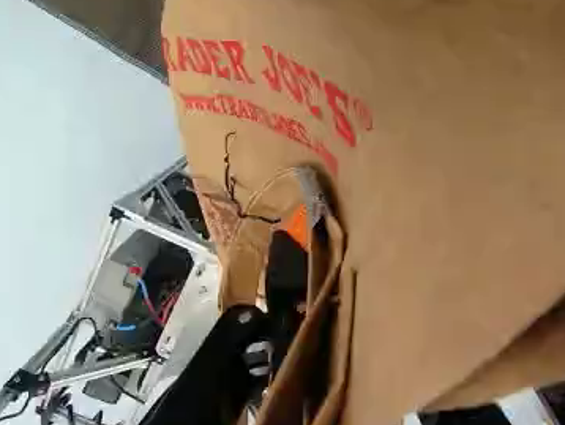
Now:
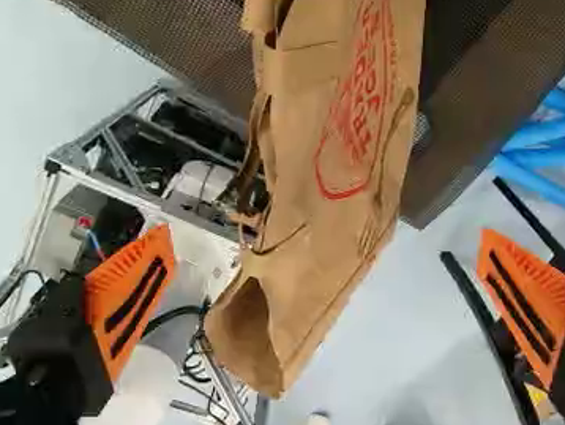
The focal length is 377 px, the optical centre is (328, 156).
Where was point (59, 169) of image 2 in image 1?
[122, 215]
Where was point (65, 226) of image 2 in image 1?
[118, 275]
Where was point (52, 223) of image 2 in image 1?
[107, 271]
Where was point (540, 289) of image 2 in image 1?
moved
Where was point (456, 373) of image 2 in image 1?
out of view
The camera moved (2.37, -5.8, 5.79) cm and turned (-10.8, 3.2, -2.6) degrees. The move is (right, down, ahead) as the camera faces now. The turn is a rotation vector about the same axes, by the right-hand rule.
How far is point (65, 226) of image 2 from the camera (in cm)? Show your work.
Match in image 1: (118, 275)
Lens distortion: small
Corrected for the turn = (118, 275) rotated by (10.8, -3.2, 2.6) degrees = (95, 193)
Parallax in y = 193 - 226 = -33 px
Pixels from centre = 193 - 156 = 37 px
Depth = (focal length · move down - pixels from centre · move ahead) / parallax = (377 · (-5.8) - 37 · 5.79) / (-33) = (-2186.6 - 214.23) / (-33) = -2400.83 / (-33) = 72.8 cm
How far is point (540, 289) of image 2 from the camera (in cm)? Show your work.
Match in image 1: it moved, so can't triangulate
Depth ≈ 13.2 cm
